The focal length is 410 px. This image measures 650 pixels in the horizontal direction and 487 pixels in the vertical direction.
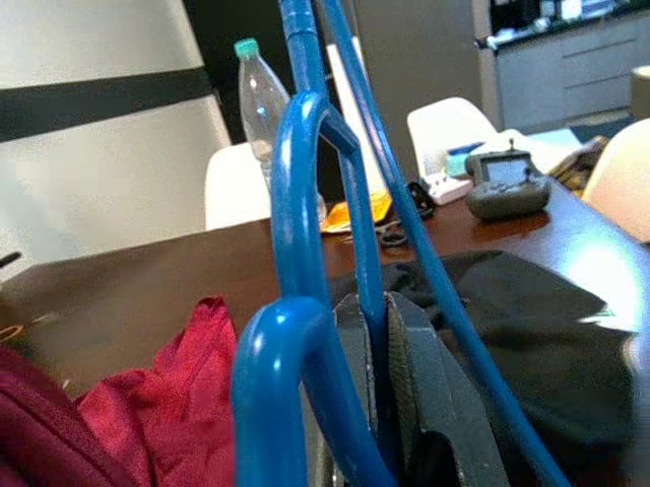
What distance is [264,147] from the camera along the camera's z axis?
0.61 m

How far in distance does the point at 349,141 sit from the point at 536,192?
46.6cm

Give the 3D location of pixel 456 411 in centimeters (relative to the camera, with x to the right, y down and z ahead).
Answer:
(2.1, 2.8, 6.6)

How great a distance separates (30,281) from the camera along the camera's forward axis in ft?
2.74

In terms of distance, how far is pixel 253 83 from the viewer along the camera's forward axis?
58.1cm

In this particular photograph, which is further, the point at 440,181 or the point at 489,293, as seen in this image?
the point at 440,181

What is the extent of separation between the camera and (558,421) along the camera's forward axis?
0.646 feet

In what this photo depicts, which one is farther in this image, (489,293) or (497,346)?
(489,293)

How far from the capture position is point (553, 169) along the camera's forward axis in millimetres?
1115

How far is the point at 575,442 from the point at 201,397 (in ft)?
0.82

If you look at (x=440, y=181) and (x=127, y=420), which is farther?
(x=440, y=181)

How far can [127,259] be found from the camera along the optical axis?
81.5 cm

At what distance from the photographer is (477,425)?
0.07 m

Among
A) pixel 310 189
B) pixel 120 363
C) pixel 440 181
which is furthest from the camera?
pixel 440 181

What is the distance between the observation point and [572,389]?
8.14 inches

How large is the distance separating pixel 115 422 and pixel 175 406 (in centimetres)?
4.3

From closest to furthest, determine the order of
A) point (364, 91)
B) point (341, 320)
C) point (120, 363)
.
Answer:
1. point (341, 320)
2. point (364, 91)
3. point (120, 363)

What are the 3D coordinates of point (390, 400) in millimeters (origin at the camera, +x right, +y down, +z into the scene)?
(13, 32, 82)

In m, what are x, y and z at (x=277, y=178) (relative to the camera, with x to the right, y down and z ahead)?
(-0.007, -0.009, 0.061)

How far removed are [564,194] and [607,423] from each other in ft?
1.30

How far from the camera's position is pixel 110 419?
1.034 ft

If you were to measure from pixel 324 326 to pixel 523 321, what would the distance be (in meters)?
0.23

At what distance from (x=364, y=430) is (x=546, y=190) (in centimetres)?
50.8
